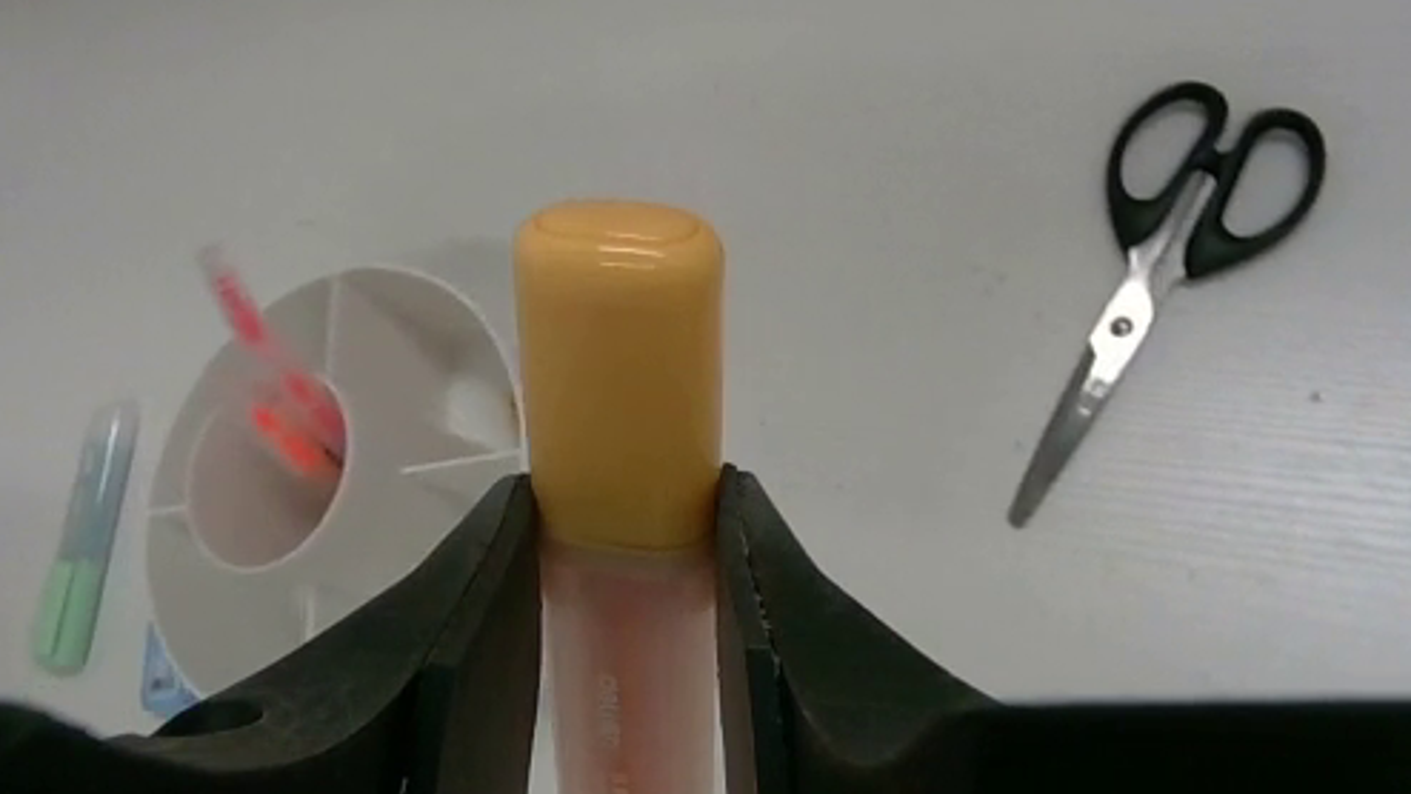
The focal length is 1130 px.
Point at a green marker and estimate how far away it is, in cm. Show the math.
Location: (75, 581)
Edges: (54, 672), (113, 405)
Apparent size = sqrt((113 - 54)^2 + (672 - 405)^2) = 273 px
Physical size ≈ 12.1 cm
Depth = focal length * physical size / apparent size = 1130 * 12.1 / 273 = 50.1 cm
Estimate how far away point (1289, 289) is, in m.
0.34
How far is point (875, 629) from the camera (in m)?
0.09
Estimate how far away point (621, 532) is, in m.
0.14
